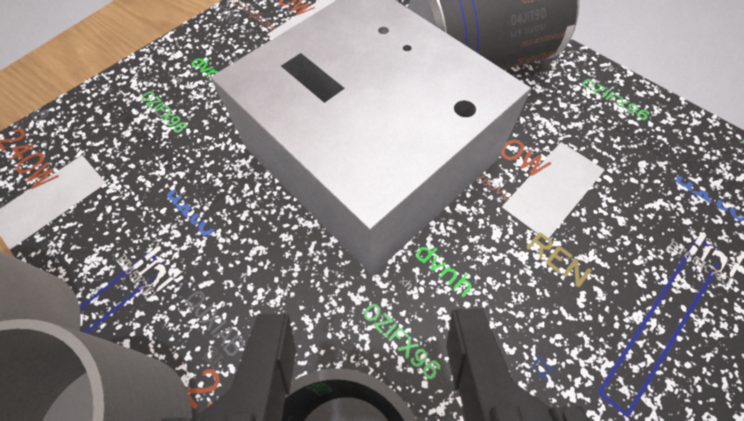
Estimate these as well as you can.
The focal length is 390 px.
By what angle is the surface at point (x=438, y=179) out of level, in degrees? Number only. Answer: 90
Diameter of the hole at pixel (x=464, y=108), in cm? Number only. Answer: 1.3
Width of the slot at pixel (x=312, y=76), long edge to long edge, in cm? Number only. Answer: 1.6
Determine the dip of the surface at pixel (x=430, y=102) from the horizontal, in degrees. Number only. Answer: 0
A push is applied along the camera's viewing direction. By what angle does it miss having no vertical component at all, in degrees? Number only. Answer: 63
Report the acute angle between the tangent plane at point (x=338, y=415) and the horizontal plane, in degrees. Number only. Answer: 0
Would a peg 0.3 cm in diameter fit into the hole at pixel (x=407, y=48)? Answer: Yes
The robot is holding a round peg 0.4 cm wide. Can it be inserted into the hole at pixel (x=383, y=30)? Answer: Yes
